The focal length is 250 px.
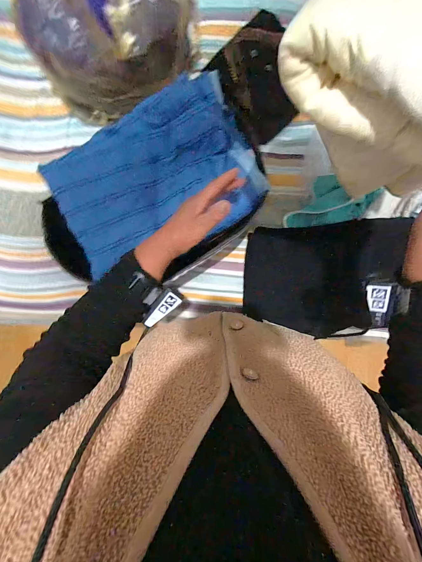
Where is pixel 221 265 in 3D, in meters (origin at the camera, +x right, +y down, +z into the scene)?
(0.026, -0.039, 0.641)

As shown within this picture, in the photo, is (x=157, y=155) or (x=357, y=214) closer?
(x=157, y=155)

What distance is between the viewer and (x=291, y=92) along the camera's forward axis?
21.0cm

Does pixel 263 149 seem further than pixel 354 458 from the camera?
Yes

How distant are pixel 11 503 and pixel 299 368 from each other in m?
0.23

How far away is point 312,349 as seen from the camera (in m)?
0.30

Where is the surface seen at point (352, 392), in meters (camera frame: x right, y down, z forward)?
(0.146, 0.115, 0.257)

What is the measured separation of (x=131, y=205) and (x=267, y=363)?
1.305ft

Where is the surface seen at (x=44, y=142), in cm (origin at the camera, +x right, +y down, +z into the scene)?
(-50.2, -41.9, 75.5)

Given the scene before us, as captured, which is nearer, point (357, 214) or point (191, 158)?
point (191, 158)

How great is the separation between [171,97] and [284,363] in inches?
20.18

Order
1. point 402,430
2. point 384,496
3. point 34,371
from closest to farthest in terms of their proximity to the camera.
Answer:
1. point 384,496
2. point 402,430
3. point 34,371

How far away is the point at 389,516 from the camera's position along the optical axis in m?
0.15

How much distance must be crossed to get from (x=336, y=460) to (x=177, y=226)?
301 millimetres

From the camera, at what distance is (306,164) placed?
24.09 inches

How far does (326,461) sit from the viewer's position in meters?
0.18

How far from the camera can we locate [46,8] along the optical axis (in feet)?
1.51

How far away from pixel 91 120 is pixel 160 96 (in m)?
0.29

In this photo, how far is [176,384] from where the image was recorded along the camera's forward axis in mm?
232

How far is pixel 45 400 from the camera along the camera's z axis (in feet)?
1.03

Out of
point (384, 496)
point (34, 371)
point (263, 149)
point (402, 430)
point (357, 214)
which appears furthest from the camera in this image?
point (263, 149)

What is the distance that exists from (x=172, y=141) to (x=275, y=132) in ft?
1.01

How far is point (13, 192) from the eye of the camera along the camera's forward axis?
25.61 inches
